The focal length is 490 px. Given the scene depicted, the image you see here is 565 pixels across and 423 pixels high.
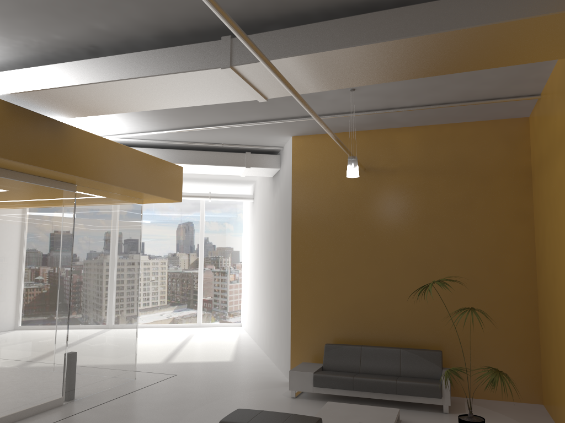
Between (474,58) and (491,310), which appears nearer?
(474,58)

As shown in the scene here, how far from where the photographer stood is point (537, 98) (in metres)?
6.90

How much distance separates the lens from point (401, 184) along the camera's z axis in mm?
8472

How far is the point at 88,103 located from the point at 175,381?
5.14m

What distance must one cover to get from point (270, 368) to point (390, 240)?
12.1 ft

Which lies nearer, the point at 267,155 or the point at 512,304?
the point at 512,304

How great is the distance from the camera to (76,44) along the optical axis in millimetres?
5457

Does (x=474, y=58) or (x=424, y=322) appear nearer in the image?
(x=474, y=58)

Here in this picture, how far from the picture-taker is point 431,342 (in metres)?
8.03

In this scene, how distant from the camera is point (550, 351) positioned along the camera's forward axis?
6739mm

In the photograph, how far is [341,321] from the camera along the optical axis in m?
8.55

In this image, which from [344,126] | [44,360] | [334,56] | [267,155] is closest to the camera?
[334,56]

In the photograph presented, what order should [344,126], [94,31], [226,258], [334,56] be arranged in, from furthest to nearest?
[226,258], [344,126], [94,31], [334,56]

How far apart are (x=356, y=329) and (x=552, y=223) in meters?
3.60

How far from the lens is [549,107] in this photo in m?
6.33

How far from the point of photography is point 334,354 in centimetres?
811

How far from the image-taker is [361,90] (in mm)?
6786

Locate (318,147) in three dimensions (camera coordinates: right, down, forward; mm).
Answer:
(658, -1178, 9048)

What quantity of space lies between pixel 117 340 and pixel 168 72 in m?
5.22

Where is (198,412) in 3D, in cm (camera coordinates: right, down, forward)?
(-118, 283, 689)

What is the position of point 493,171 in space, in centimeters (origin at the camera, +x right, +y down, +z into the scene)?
(346, -66, 801)

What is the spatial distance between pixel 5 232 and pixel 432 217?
6.41m

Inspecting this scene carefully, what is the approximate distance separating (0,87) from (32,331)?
10.7ft
